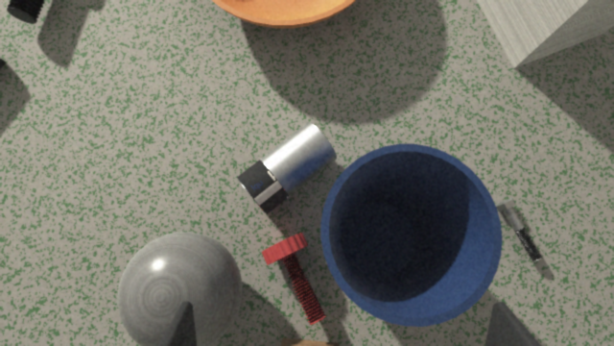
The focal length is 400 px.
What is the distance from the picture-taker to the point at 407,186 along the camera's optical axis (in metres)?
0.19

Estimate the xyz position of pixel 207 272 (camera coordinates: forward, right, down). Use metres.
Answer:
(0.172, -0.043, 0.043)

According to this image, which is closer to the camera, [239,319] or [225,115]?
[239,319]

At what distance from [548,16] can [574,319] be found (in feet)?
0.53

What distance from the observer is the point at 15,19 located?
253 mm

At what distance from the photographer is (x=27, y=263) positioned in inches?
8.73

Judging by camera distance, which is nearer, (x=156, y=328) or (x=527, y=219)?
(x=156, y=328)

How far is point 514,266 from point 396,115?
0.352ft

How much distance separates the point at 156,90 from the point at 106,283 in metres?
0.12

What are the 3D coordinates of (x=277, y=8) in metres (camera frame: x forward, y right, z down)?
(0.249, -0.018, -0.103)

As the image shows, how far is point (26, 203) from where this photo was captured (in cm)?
22.9

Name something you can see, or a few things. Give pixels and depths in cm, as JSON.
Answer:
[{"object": "ball", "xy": [177, 281], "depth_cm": 16.6}, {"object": "battery", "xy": [288, 167], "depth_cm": 20.6}, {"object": "cup", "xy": [411, 234], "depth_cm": 22.0}, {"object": "bolt", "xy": [292, 264], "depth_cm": 20.5}]

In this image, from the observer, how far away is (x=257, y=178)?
20.5cm

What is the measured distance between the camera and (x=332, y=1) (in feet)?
0.80

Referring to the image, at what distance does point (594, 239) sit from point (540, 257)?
0.04m

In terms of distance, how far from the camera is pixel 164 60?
0.25 meters

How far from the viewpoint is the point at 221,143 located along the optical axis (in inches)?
9.27

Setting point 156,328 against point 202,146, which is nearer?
point 156,328
